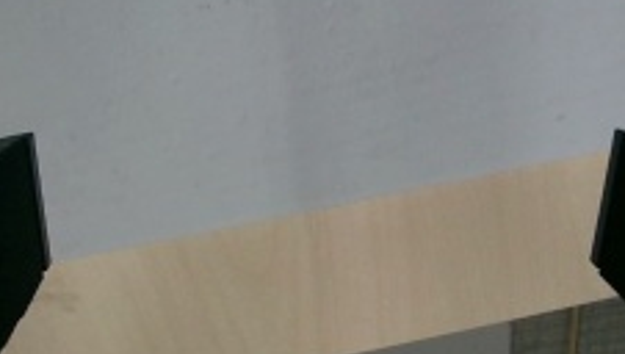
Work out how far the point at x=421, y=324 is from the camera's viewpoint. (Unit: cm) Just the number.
39.8
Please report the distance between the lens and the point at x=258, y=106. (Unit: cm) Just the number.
29.8
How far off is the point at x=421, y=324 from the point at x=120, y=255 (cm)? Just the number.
19.3
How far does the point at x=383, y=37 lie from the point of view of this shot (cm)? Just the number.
29.4
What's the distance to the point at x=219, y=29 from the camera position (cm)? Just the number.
27.7
